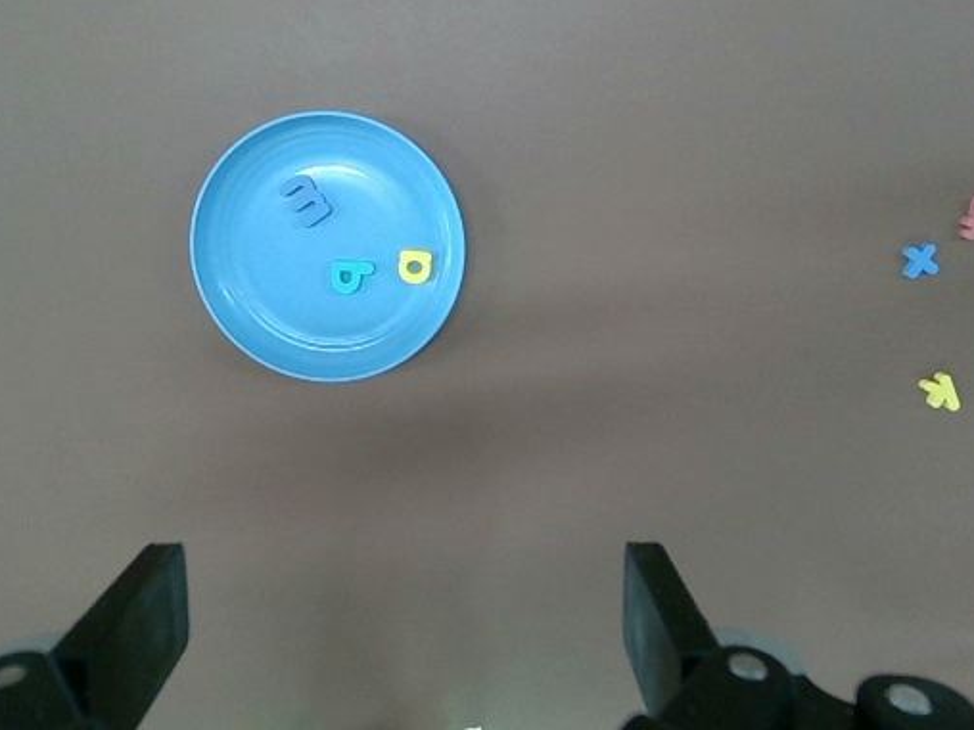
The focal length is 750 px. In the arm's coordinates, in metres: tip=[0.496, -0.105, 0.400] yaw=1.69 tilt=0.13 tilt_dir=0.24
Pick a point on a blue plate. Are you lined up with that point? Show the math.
Blue plate: pixel (267, 299)
Going straight down, the gripper lands at: (431, 247)
Gap right in the image ≈ -0.124 m
Gap up in the image ≈ -0.037 m
Image right, in the arm's axes = (cos(yaw), sin(yaw)) = (cos(1.69), sin(1.69)) = (-0.119, 0.993)
Image up, in the arm's axes = (-sin(yaw), cos(yaw)) = (-0.993, -0.119)
Move = gap right × image right + gap up × image up = -0.124 × (-0.119, 0.993) + (-0.037) × (-0.993, -0.119) = (0.051, -0.119) m
Goal = tip + move = (0.496, -0.105) + (0.051, -0.119) = (0.547, -0.224) m
Distance to move = √(0.051² + (-0.119)²) = 0.129 m
Lined up (within 0.02 m)? 0.129 ≥ 0.02, so no
